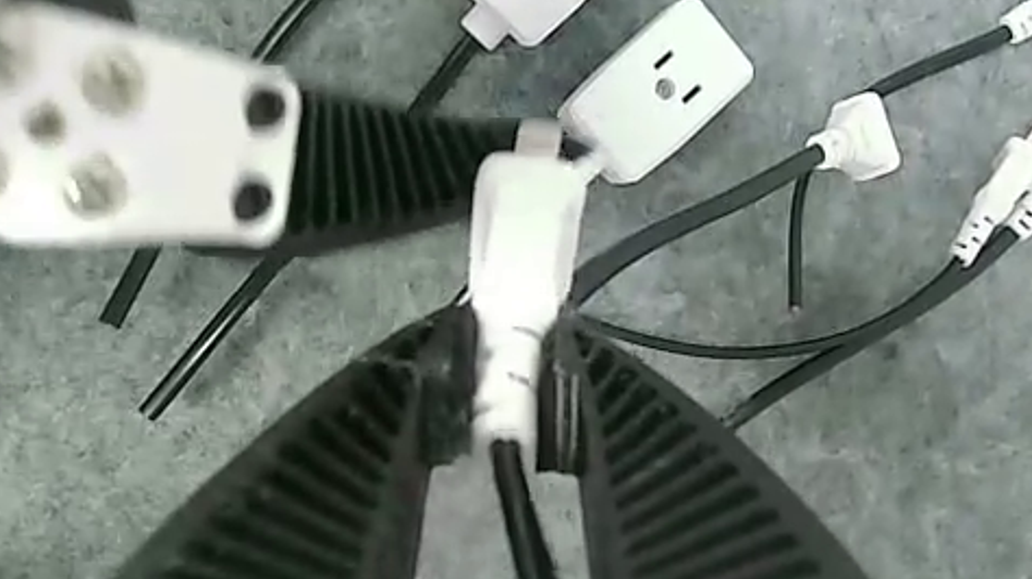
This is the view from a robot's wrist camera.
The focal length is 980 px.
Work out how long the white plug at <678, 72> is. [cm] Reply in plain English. It comes to about 4.8 cm.
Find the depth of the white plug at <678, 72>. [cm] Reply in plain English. It's 26.0 cm away.
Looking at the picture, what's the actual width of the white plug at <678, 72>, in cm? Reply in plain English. It measures about 2.9 cm.
